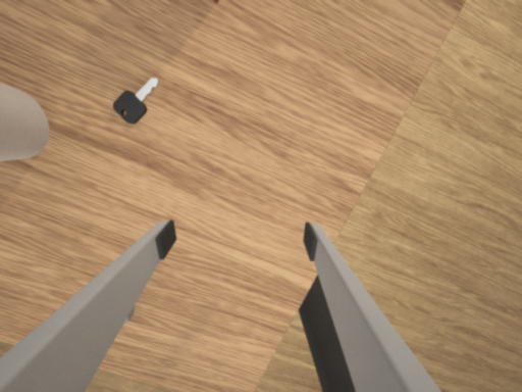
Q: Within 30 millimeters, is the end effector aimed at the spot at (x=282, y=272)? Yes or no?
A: no
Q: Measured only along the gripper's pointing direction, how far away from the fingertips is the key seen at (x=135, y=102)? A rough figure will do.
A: 62 millimeters
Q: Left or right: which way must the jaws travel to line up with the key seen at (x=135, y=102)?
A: left
